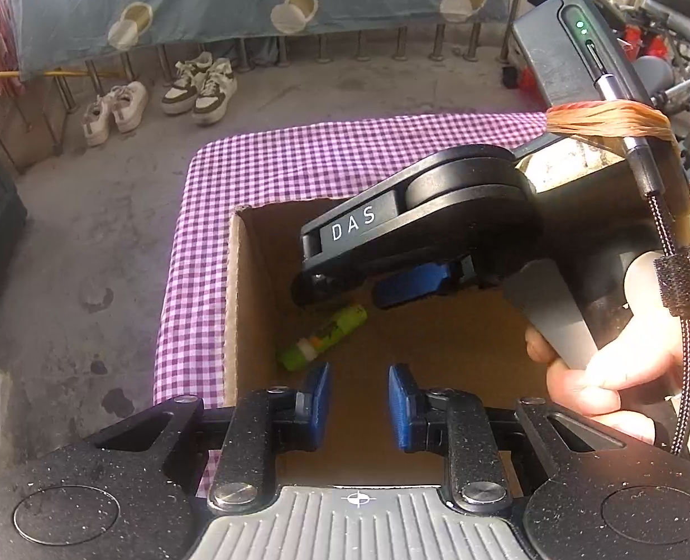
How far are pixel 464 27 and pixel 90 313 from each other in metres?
1.47

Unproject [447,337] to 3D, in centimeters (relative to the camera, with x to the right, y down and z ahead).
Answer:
(6.7, 3.8, 26.8)

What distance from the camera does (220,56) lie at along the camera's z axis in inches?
48.30

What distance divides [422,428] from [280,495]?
0.144ft

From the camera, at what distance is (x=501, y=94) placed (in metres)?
1.24

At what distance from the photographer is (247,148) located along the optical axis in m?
0.39

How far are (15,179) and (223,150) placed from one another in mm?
1222

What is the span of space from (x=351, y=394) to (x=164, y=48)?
1.39 metres

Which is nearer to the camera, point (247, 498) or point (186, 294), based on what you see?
point (247, 498)

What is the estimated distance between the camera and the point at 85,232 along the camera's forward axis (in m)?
0.92

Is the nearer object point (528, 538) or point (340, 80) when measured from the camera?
point (528, 538)

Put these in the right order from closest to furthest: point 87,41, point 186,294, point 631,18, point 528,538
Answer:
1. point 528,538
2. point 186,294
3. point 631,18
4. point 87,41

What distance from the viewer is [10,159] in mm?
1077

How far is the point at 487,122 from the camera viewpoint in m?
0.40

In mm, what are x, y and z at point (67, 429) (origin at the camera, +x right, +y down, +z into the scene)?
(-548, 294, 657)

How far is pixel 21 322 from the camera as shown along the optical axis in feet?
2.55

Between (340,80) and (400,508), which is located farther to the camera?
(340,80)

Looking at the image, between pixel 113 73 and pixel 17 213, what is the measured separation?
65.0cm

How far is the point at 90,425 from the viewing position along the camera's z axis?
0.67 metres

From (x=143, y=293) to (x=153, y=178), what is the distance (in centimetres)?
36.6

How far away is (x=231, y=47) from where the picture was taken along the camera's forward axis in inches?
47.80

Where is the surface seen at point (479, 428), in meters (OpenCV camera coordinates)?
(0.029, 0.032, 0.083)

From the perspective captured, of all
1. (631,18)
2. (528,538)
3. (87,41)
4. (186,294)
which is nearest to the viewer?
(528,538)
